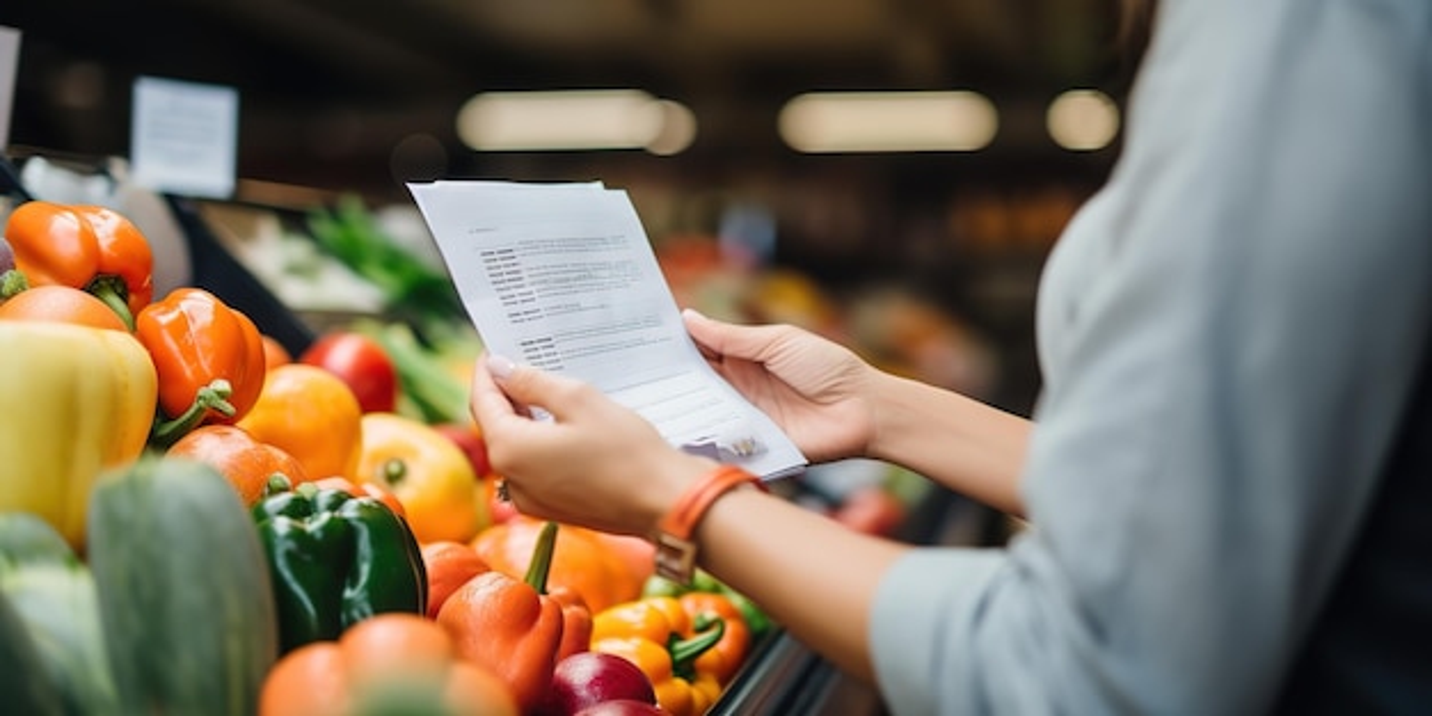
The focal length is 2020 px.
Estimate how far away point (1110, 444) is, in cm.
84.9
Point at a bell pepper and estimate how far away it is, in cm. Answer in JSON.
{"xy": [335, 561], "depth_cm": 98.7}
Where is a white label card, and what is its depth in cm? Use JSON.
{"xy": [184, 138], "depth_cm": 178.9}
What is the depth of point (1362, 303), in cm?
83.7
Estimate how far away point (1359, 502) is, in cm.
85.9
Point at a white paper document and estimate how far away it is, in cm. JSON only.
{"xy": [591, 309], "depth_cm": 107.7}
